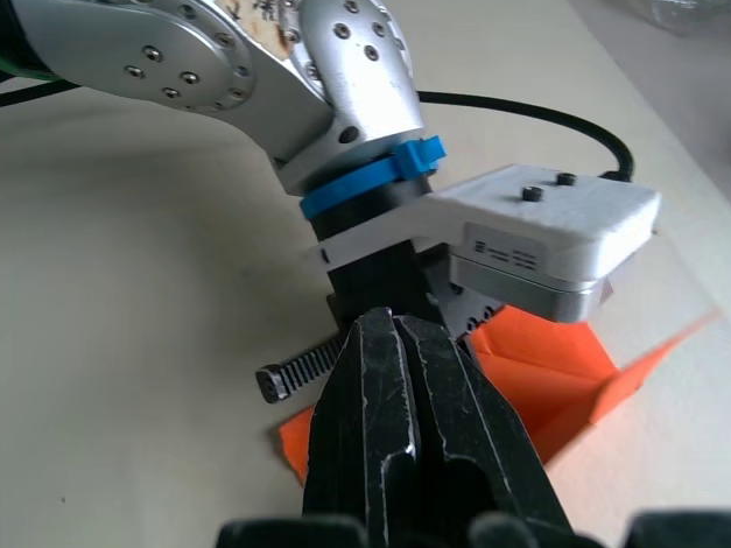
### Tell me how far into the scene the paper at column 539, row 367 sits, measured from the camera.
approx. 8 in

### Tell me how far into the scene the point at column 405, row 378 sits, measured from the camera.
approx. 3 in

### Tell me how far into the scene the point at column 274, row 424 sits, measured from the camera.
approx. 7 in

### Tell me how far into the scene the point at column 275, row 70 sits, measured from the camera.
approx. 6 in

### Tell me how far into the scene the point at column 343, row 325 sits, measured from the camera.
approx. 7 in

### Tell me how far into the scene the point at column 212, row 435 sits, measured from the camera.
approx. 7 in

